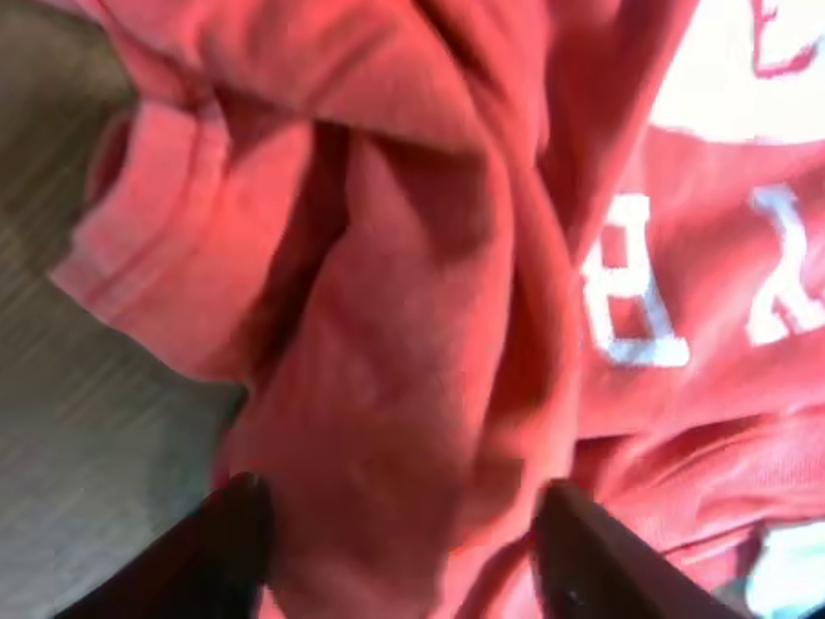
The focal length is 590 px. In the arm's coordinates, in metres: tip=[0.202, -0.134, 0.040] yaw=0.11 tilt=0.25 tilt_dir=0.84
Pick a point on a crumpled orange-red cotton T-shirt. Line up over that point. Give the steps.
Crumpled orange-red cotton T-shirt: pixel (423, 237)
Going straight down, the gripper lands at: (389, 478)
Error right in the image ≈ 0.009 m
Error up in the image ≈ 0.039 m
Image right, in the arm's axes = (cos(yaw), sin(yaw)) = (cos(0.11), sin(0.11)) = (0.994, 0.110)
Image up, in the arm's axes = (-sin(yaw), cos(yaw)) = (-0.110, 0.994)
Move = error right · image right + error up · image up = 0.009 · (0.994, 0.110) + 0.039 · (-0.110, 0.994) = (0.005, 0.040) m
New position = tip + move = (0.202, -0.134) + (0.005, 0.040) = (0.207, -0.094) m
Distance to move = √(0.005² + 0.040²) = 0.040 m
Lined up to begin with (within 0.02 m)? 0.040 ≥ 0.02, so no
